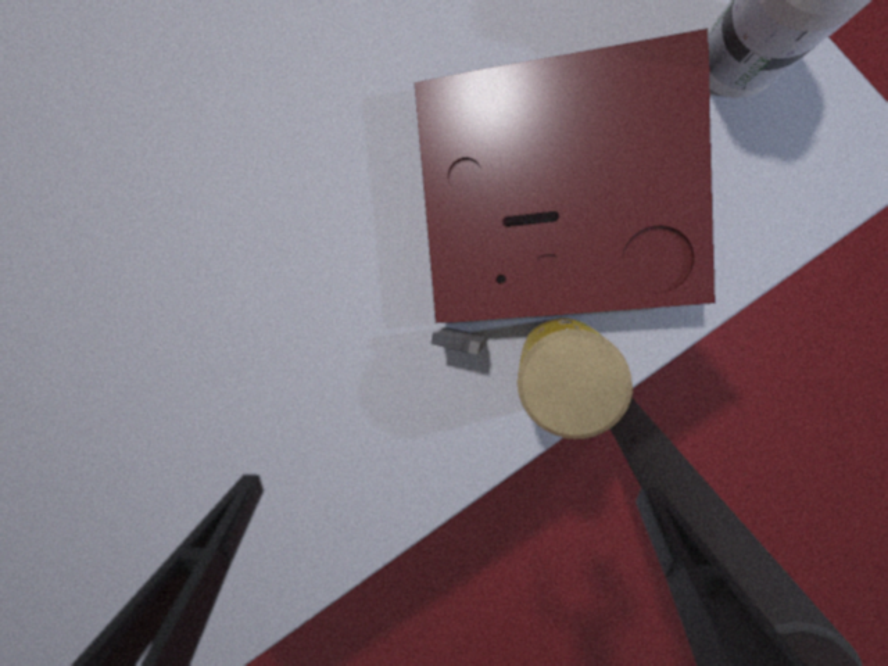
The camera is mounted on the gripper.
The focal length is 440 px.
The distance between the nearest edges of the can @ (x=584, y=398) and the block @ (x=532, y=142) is 0.5 cm.
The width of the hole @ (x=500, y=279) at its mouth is 0.9 cm.
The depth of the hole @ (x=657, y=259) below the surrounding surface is 0.6 cm.
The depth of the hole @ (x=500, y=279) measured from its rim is 1.4 cm.
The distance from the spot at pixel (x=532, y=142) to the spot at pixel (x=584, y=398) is 20.0 cm.
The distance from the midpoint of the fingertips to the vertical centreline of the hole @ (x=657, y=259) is 13.5 cm.
